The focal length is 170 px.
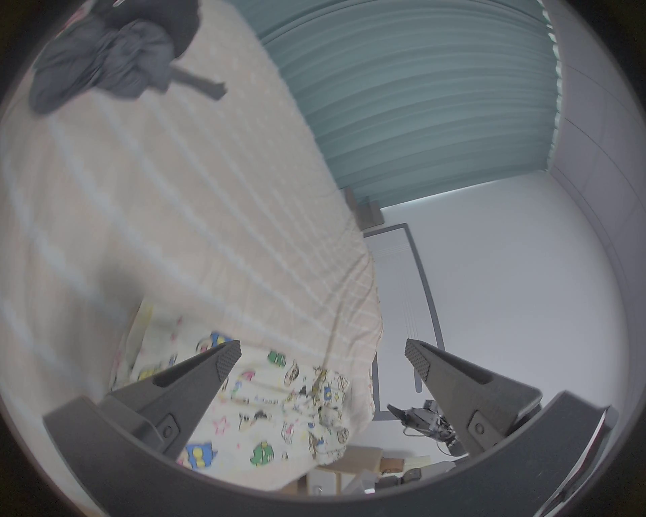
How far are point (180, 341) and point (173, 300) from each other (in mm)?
49

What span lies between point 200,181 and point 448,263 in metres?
1.48

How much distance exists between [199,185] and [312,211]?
0.45m

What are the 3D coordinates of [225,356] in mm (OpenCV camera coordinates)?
(-50, 51, 75)

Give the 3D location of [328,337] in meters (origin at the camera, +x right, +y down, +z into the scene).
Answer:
(0.018, 0.248, 0.520)

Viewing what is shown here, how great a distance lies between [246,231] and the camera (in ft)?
1.02

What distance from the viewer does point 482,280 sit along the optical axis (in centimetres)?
95.4

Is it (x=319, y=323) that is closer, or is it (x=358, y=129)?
(x=319, y=323)

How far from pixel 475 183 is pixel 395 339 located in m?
1.79

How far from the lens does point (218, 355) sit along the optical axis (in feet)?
0.22

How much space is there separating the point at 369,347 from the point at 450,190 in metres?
1.74

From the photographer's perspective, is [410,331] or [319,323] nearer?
[319,323]

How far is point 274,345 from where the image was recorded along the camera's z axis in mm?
303

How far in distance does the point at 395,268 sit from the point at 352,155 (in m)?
1.00

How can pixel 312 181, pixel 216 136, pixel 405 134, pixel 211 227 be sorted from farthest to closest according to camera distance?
pixel 405 134 → pixel 312 181 → pixel 216 136 → pixel 211 227

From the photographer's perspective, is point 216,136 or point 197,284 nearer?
point 197,284

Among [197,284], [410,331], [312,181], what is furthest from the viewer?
[410,331]

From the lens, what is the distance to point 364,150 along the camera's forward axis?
4.195 feet

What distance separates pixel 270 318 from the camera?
1.030ft

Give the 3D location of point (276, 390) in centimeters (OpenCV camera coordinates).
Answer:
(-7.7, 22.0, 24.1)

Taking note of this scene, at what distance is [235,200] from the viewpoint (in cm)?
29.8

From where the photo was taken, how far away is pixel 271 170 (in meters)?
0.44

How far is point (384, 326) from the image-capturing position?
1.10m
